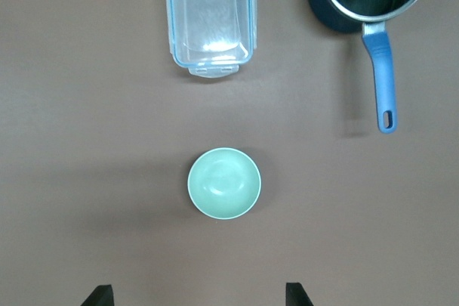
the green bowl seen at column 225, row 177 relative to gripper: 2.7 cm to the right / 2.0 cm up / 42.0 cm forward
